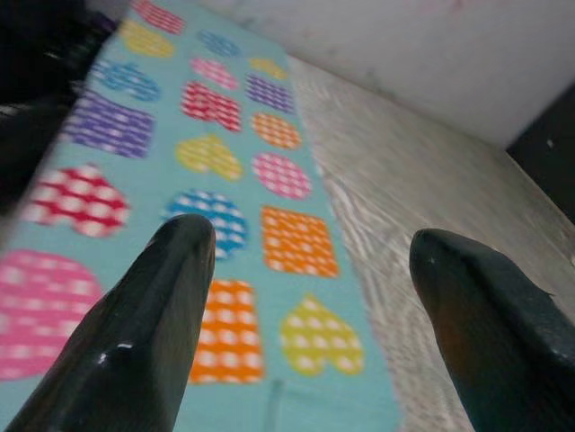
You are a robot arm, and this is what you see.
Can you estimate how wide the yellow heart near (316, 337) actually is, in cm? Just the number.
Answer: 11.3
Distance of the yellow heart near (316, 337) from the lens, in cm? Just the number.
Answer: 50.3
